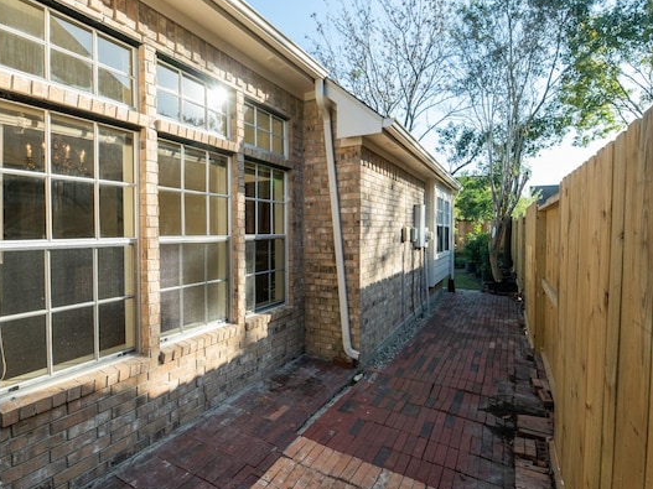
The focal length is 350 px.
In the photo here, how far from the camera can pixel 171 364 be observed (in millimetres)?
3127

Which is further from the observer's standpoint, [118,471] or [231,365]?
[231,365]

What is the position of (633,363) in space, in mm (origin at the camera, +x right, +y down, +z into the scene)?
(974, 380, 1170)

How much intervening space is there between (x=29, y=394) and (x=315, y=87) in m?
4.35

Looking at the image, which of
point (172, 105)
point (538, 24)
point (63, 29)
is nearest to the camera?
point (63, 29)

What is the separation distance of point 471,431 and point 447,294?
7958mm

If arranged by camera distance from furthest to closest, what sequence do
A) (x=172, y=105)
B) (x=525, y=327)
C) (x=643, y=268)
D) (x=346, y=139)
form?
(x=525, y=327) → (x=346, y=139) → (x=172, y=105) → (x=643, y=268)

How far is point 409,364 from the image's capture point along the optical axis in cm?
511

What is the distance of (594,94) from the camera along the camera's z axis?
41.0ft

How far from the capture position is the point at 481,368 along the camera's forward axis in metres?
5.02

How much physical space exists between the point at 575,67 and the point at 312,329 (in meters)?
11.8

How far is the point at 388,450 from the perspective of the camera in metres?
3.11

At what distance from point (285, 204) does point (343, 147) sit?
44.3 inches

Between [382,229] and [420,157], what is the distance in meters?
1.69

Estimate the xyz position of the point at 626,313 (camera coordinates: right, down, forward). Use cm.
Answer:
(104, 24, 128)

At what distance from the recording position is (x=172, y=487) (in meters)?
2.54

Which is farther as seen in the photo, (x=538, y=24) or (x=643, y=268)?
(x=538, y=24)

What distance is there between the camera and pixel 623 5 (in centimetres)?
1089

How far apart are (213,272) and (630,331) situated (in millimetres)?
3407

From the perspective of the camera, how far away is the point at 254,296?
4.35 m

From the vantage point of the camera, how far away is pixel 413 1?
1088 centimetres

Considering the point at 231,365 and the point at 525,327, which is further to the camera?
the point at 525,327

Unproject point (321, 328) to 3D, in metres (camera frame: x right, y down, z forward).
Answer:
(-0.09, 1.23, 5.06)
